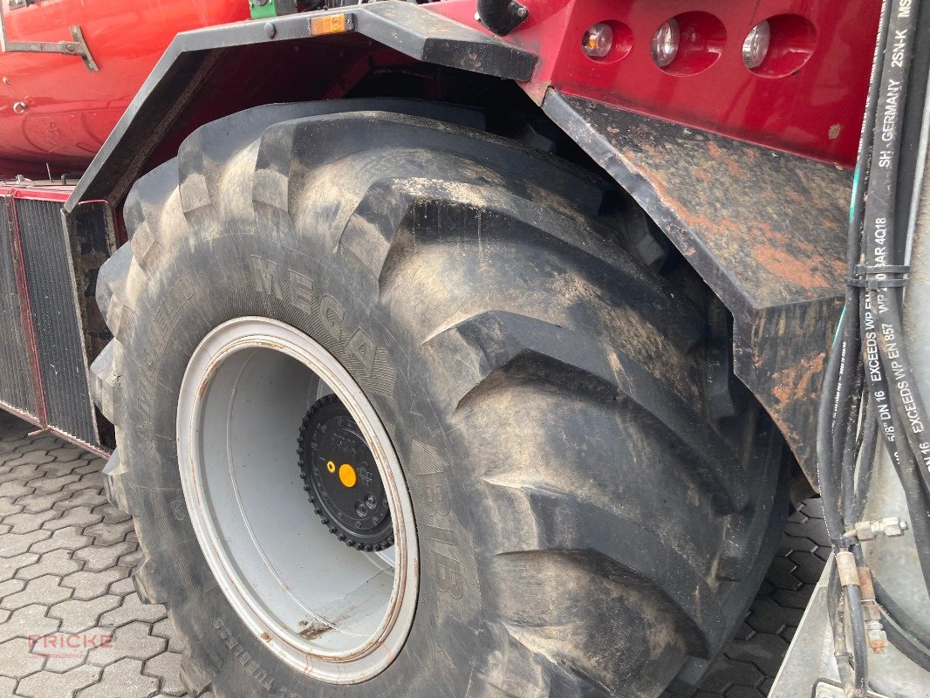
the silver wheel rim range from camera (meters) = 3.15
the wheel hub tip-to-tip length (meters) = 0.37
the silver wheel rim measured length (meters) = 0.90
